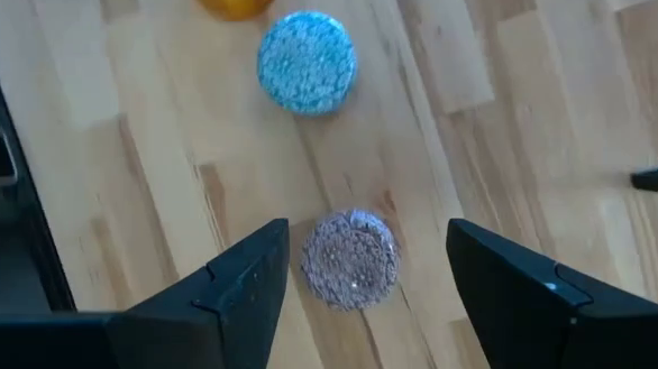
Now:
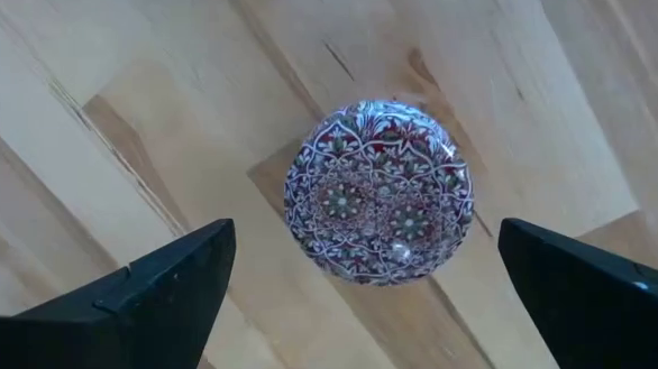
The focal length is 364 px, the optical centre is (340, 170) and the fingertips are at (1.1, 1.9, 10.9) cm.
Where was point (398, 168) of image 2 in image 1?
[364, 247]
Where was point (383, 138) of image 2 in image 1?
[360, 230]
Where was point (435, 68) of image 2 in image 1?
[396, 204]
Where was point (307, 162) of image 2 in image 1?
[321, 231]
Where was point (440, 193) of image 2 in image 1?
[381, 265]
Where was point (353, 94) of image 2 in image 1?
[351, 205]
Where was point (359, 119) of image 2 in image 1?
[352, 218]
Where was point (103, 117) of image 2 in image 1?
[208, 175]
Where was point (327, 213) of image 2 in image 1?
[323, 261]
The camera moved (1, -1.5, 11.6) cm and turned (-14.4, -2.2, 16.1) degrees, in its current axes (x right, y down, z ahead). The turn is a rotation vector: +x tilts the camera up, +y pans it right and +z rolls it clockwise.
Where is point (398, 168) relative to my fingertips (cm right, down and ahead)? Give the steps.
Match in image 1: (364, 247)
Lens distortion: small
Without the rotation = (364, 247) rotated by (14.4, 2.2, -16.1) degrees = (385, 144)
Shift in y = 144 - 168 = -24 px
Pixels from centre = 144 - 170 = -26 px
Depth = (focal length × move down - pixels from centre × move ahead) / shift = (364 × (-1.5) - (-26) × 11.6) / (-24) = (-546 - (-301.6)) / (-24) = -244.4 / (-24) = 10.2 cm
Right of the camera = (x - centre x) × depth / focal length = (398 - 340) × 10.2 / 364 = 1.6 cm
Down from the camera = (y - centre y) × depth / focal length = (168 - 170) × 10.2 / 364 = -0.1 cm
Offset = (right, down, depth) - fingertips = (1.6, -0.1, 10.2) - (1.1, 1.9, 10.9) = (0.5, -2.0, -0.7) cm
Would closing now pinch that exact spot? no
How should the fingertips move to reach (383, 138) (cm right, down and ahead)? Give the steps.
Match in image 1: (360, 230)
Lens distortion: small
Without the rotation = (360, 230) rotated by (14.4, 2.2, -16.1) degrees = (377, 129)
Shift in y = 129 - 138 = -9 px, too small to triangulate
Estimated depth ≈ 10.8 cm
Right of the camera = (x - centre x) × depth / focal length = (383 - 340) × 10.8 / 364 = 1.3 cm
Down from the camera = (y - centre y) × depth / focal length = (138 - 170) × 10.8 / 364 = -0.9 cm
Offset = (right, down, depth) - fingertips = (1.3, -0.9, 10.8) - (1.1, 1.9, 10.9) = (0.2, -2.8, -0.1) cm
Would closing now pinch that exact spot? no
